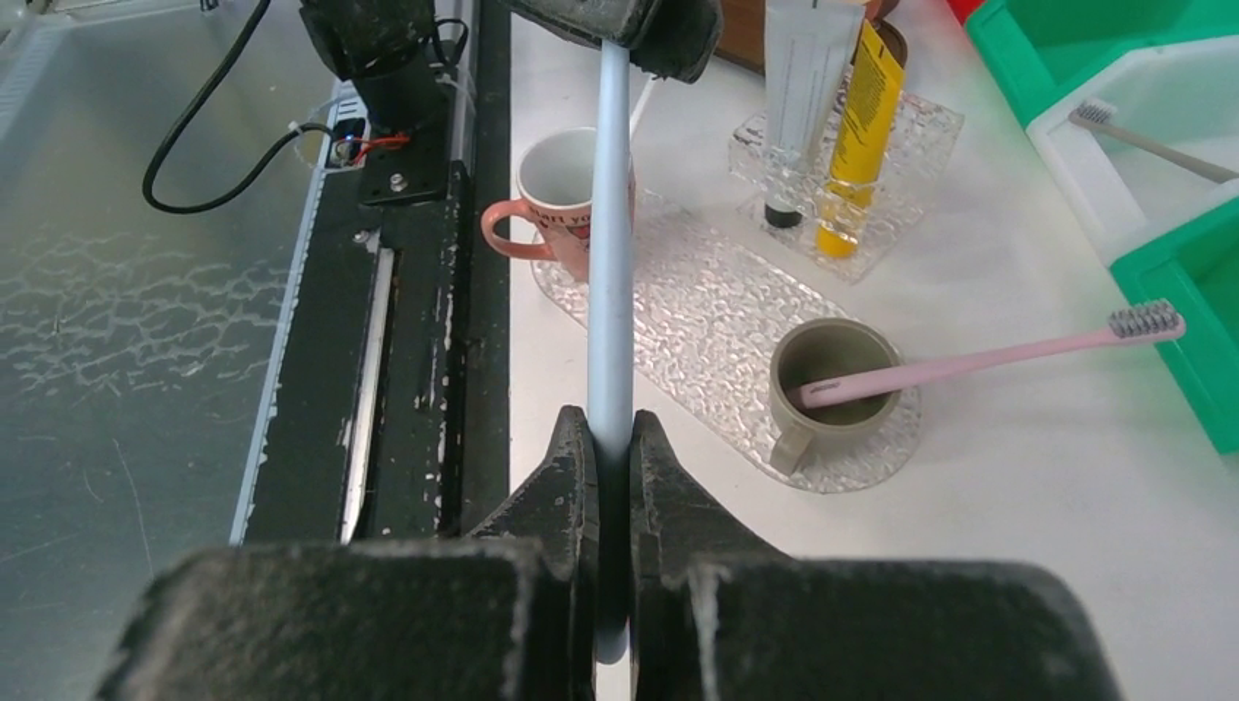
(1) Please compare the grey toothbrush at pixel 1090,116 and the white tube at pixel 811,88 and say which is nearer to the camera.
Solution: white tube
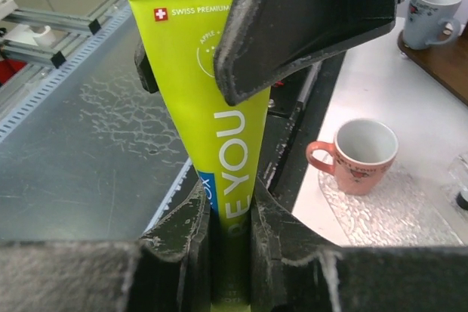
(2) Please compare the yellow-green tube at pixel 180,0 and the pink mug and say which is nearer to the camera.
Solution: yellow-green tube
